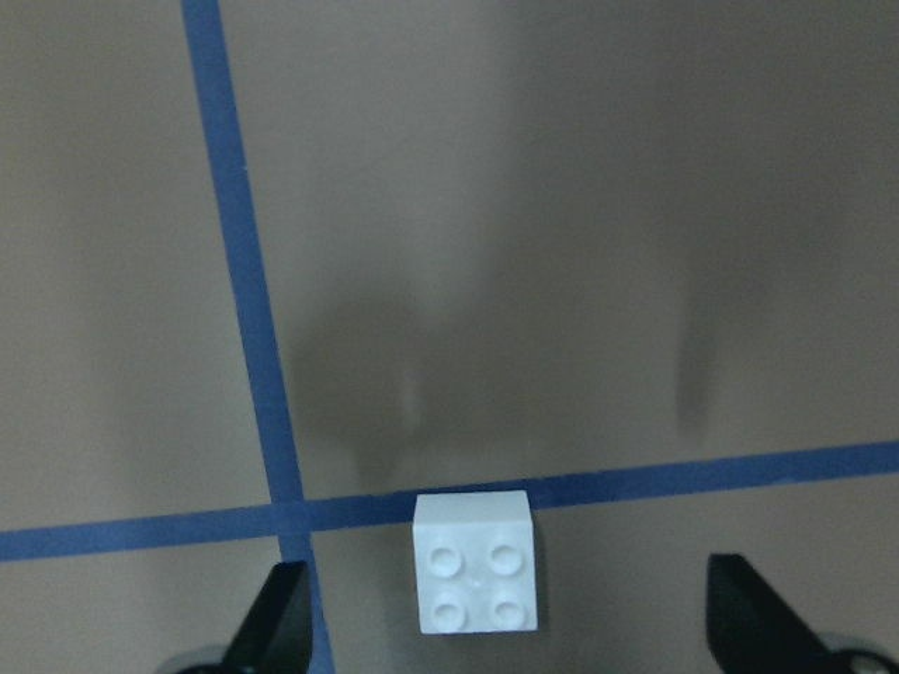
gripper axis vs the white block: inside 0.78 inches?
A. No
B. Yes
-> B. Yes
